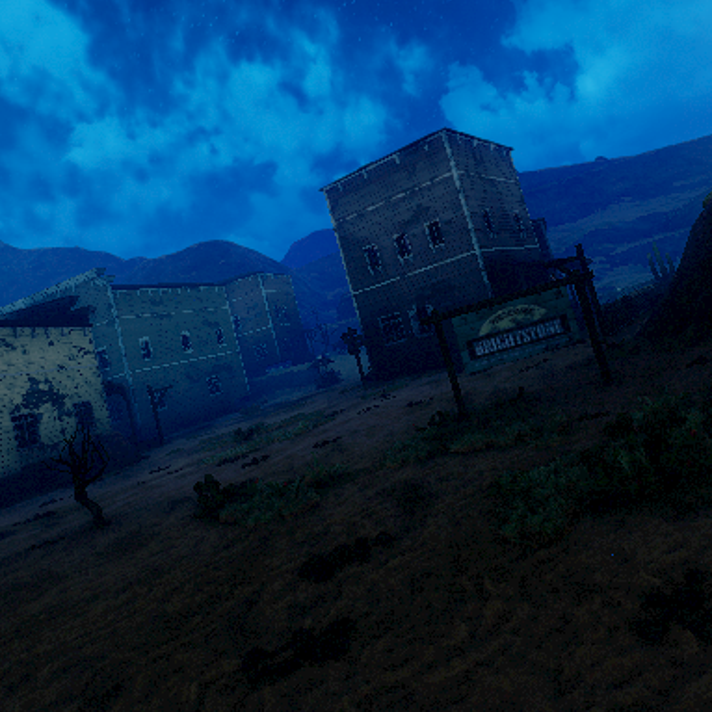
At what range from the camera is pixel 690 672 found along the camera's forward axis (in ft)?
9.75

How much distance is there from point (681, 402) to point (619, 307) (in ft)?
46.0

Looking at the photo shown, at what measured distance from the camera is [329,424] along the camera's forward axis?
1885 centimetres

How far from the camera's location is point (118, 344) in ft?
148

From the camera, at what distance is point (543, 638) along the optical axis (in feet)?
12.1

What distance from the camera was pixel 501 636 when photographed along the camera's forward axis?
12.6 ft

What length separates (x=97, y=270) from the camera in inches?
1775

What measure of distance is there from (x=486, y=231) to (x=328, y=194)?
929 cm

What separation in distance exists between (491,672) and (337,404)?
2277 cm

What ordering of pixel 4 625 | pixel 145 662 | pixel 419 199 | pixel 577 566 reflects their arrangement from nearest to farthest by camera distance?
pixel 577 566
pixel 145 662
pixel 4 625
pixel 419 199

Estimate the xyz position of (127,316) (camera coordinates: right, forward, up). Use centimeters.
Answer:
(-1641, 4590, 323)

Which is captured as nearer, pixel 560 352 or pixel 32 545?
pixel 32 545

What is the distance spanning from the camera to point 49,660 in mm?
6186

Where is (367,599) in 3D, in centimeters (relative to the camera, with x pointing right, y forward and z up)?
(13, 513, -190)

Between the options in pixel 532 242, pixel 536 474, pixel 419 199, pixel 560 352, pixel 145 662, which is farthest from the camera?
pixel 532 242

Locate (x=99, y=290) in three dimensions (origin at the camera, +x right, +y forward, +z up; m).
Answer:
(-18.33, 45.52, 5.10)

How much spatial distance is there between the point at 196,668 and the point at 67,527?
34.1ft

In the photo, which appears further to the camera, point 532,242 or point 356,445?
point 532,242

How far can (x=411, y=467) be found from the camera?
30.8 feet

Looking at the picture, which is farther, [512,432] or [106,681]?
[512,432]

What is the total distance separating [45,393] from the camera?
95.6ft

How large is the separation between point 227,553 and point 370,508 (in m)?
1.80

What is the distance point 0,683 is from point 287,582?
2462 mm
